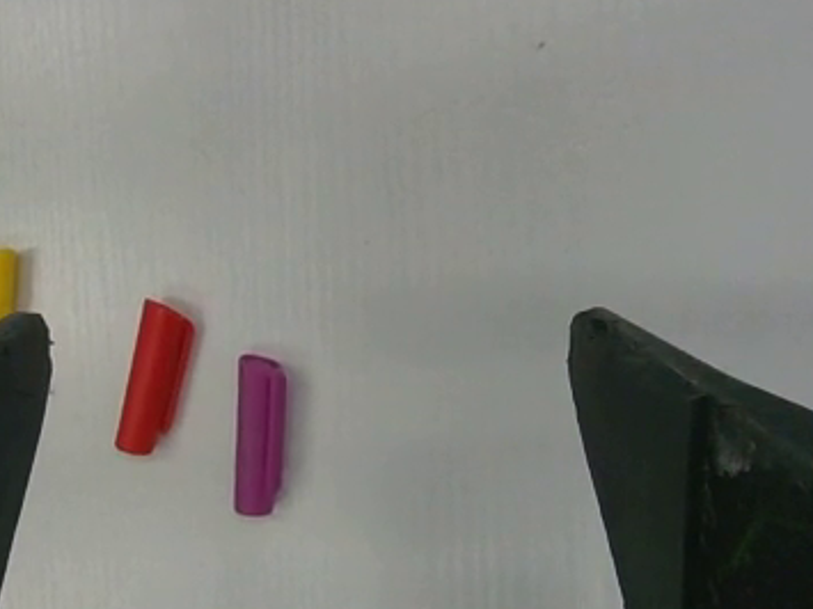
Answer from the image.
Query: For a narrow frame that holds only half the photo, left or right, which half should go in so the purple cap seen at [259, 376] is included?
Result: left
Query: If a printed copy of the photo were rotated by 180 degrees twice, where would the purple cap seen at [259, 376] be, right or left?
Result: left
